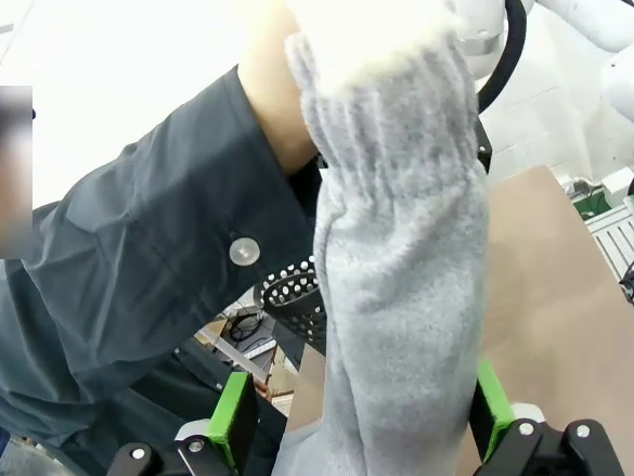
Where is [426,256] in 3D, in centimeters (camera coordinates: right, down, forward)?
(2.6, 0.4, 9.1)

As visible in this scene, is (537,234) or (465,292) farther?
(537,234)

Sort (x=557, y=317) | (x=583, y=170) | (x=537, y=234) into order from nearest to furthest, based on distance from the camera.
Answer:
(x=557, y=317) < (x=537, y=234) < (x=583, y=170)

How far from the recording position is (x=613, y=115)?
1382 millimetres

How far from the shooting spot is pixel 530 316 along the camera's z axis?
1.719ft

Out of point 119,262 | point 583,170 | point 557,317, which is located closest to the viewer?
point 119,262

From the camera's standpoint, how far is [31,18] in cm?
151.9

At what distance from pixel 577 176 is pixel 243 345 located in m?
2.097

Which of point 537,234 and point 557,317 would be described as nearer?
point 557,317

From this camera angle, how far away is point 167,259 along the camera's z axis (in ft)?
0.458

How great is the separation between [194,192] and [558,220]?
690 mm

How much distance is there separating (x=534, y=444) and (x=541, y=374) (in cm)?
45.0

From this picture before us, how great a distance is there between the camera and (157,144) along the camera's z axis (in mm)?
136

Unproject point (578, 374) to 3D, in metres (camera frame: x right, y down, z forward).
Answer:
(0.340, 0.175, 0.409)

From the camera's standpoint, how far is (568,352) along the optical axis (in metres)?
0.440

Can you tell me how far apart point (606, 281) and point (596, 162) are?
146.2 centimetres

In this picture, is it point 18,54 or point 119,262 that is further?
point 18,54

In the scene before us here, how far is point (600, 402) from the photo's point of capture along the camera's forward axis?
14.15 inches

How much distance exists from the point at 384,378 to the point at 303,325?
0.509 m

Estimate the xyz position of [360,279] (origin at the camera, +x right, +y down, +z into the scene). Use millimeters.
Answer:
(11, 10, 96)

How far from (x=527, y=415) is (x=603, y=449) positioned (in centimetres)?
2.8

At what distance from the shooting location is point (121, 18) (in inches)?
60.69

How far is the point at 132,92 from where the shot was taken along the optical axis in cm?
177.4
